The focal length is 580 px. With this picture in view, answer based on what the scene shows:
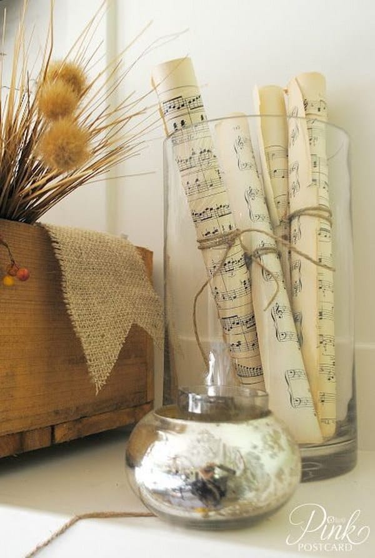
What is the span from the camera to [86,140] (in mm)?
474

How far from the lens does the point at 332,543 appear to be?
37cm

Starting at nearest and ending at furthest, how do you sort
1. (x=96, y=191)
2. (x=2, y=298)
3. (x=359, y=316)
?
(x=2, y=298)
(x=359, y=316)
(x=96, y=191)

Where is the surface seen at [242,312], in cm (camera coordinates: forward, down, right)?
(52, 3, 5)

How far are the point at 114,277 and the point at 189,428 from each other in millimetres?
262

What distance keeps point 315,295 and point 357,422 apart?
146 mm

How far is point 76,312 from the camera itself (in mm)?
543

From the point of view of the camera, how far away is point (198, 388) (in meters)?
0.47

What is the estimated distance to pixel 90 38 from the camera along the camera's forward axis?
0.78 meters

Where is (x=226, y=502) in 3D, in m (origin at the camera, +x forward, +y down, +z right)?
(0.36, 0.14, 0.02)

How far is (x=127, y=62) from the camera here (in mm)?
821

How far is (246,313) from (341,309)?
0.11 m

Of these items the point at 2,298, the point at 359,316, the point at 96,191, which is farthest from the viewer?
the point at 96,191

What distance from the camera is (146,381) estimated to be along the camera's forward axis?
72cm

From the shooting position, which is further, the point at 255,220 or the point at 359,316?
the point at 359,316

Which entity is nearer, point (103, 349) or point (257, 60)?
point (103, 349)

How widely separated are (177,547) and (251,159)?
1.15ft

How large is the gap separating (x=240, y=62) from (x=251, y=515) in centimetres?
56

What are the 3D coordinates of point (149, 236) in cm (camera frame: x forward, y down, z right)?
(77, -6, -5)

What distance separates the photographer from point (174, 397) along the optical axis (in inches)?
21.6

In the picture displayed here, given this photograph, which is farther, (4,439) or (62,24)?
(62,24)

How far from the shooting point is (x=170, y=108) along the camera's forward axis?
551mm

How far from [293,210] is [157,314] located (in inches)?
7.5
